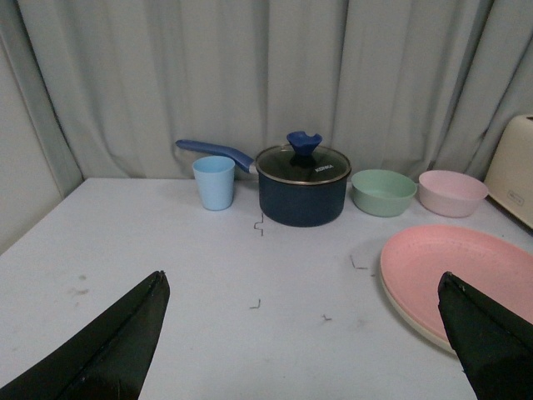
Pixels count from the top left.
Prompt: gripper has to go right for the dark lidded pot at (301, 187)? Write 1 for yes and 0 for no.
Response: 1

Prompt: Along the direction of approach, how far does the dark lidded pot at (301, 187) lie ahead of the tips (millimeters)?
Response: 394 mm from the fingertips.

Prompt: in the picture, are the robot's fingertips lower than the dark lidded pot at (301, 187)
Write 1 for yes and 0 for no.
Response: 1.

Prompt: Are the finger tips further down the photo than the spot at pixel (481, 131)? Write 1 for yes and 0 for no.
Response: 1.

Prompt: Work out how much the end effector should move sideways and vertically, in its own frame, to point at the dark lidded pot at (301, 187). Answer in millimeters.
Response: Move 48 mm to the right and 172 mm down.

